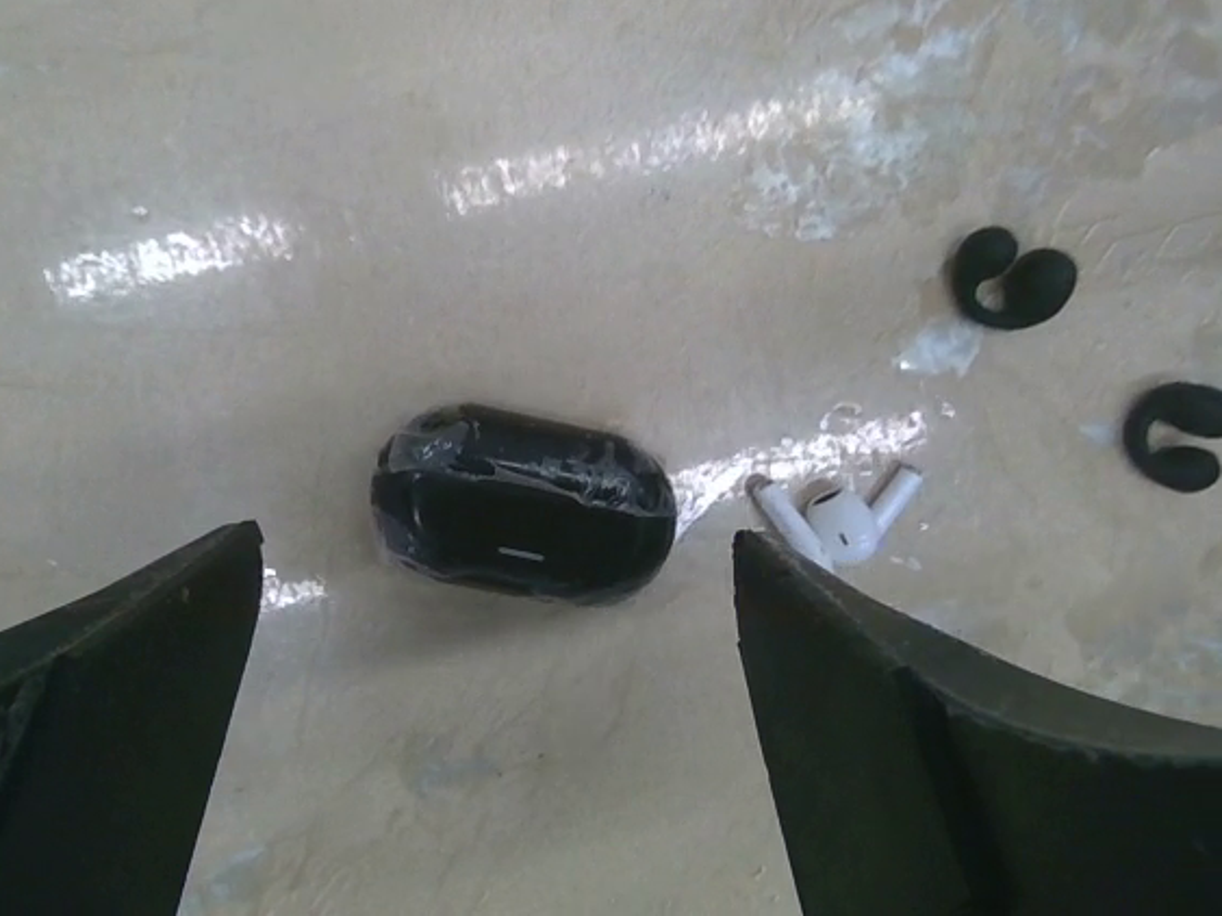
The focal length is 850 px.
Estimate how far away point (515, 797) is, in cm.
20.9
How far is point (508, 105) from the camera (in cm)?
19.0
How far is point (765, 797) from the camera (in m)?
0.215
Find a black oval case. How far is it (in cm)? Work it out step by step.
Position in the image: (524, 504)
Opposite edges: (372, 475), (674, 536)
Size in the image = √((674 - 372)² + (536 - 475)²) = 308 px
Physical size ≈ 6.6 cm
Distance = focal length · physical size / size in the image = 850 · 6.6 / 308 = 18.2 cm
